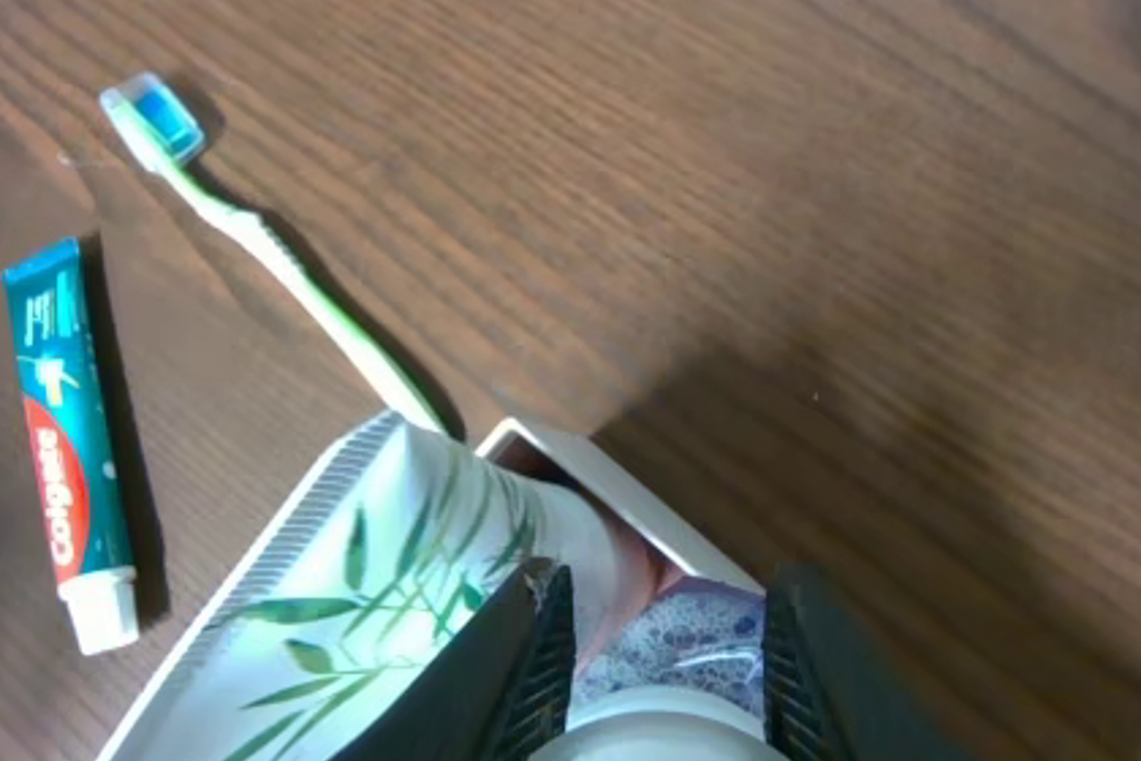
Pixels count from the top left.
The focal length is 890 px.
Input: real length of the toothpaste? Tell me briefly.
Output: Best guess, 0.146 m.
Input: Tell me the distance from the viewpoint to the toothpaste. Tell me briefly.
Output: Roughly 0.318 m.
